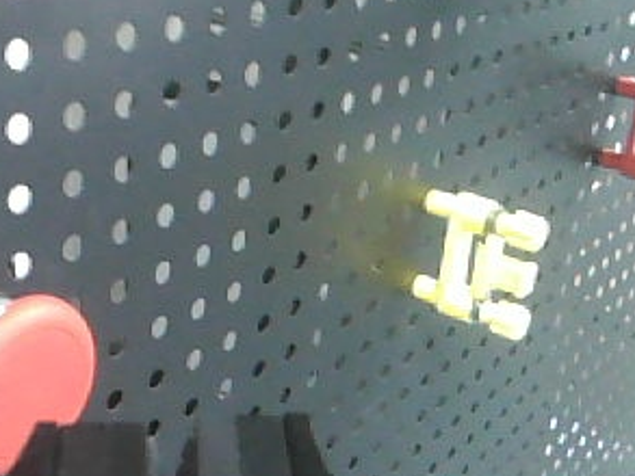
### The point at [382, 278] closer than 200 millimetres to the lens? (Y/N)
N.

### In this picture, how far from the camera is the point at [191, 245], in mm?
About 287 millimetres.

### Which object has the greater depth, the point at [334, 362] or the point at [11, 72]?
The point at [334, 362].

### Camera-to-point at [74, 85] range, in mm?
About 234 millimetres.

### What's the distance to the point at [79, 340] from the camera position, in mm?
About 220 millimetres.

